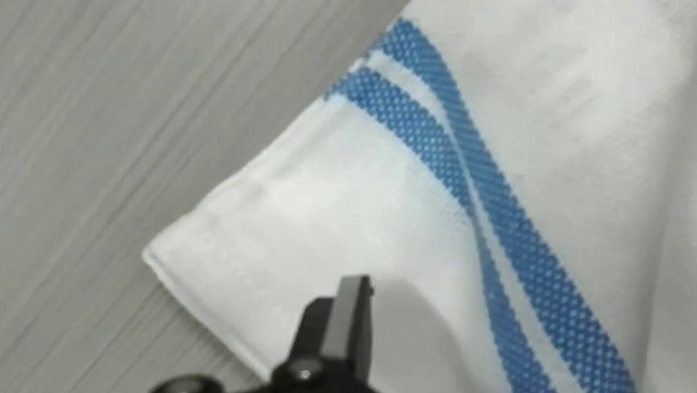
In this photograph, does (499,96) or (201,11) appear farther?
(201,11)

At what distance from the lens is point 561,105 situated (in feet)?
0.492

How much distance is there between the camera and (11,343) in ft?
0.740

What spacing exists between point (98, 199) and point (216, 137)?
4.2cm

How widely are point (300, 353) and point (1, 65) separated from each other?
5.37 inches

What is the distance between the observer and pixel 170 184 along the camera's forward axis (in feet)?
0.664

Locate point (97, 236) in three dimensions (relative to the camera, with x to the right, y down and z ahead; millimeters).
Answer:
(-74, 12, 211)

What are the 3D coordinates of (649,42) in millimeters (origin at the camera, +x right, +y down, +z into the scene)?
(66, -34, 142)

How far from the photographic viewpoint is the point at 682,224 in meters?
0.154

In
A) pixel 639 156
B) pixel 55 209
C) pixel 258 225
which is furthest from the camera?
pixel 55 209

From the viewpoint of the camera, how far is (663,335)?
162mm

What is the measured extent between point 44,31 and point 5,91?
22mm

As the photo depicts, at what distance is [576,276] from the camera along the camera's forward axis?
0.153 meters

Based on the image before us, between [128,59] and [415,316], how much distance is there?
10.7 centimetres

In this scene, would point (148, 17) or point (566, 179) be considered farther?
point (148, 17)

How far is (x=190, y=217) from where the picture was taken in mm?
196

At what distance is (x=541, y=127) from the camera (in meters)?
0.152

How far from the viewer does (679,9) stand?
14.0 centimetres

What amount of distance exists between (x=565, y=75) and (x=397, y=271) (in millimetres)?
67

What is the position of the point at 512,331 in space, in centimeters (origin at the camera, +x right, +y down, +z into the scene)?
(4.1, 3.4, 16.3)

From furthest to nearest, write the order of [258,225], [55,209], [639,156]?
[55,209] > [258,225] > [639,156]

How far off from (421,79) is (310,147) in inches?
1.44

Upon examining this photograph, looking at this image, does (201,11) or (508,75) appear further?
(201,11)
